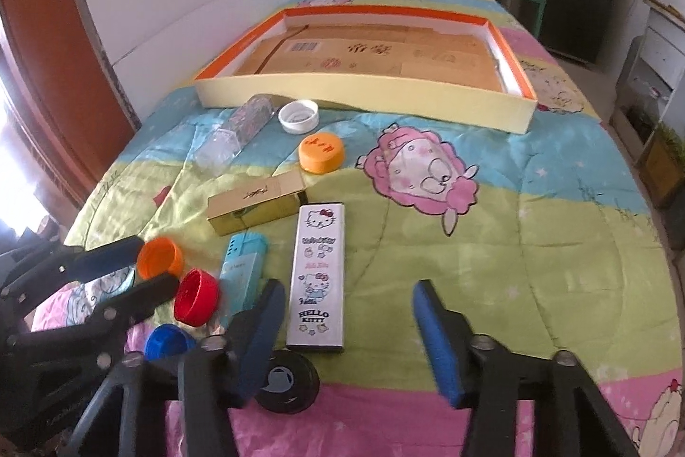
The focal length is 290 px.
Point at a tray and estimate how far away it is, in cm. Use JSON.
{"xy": [357, 98], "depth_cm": 21.6}
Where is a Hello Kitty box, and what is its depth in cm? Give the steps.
Position in the image: (320, 276)
Endpoints: (291, 276), (344, 276)
Apparent size = 344 - 291 = 53 px
Real size ≈ 2.5 cm
Distance from the camera = focal length · real size / apparent size = 290 · 2.5 / 53 = 13.7 cm
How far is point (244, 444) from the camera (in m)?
0.093
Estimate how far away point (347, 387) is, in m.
0.111
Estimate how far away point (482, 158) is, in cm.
18.7
